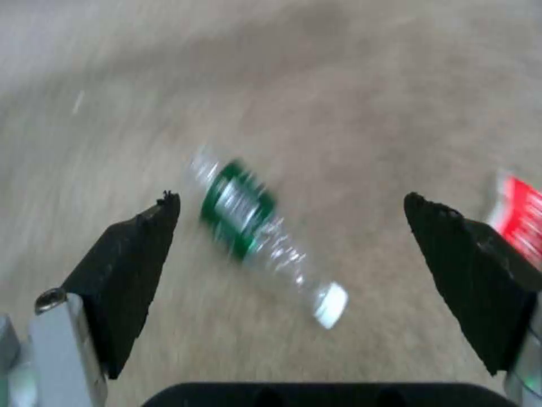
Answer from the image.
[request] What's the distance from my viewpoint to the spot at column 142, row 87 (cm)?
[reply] 36.4 centimetres
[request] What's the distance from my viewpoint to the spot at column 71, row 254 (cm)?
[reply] 27.8 centimetres
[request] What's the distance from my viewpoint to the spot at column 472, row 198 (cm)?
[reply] 36.0 centimetres
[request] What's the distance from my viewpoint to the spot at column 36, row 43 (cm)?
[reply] 36.9 centimetres
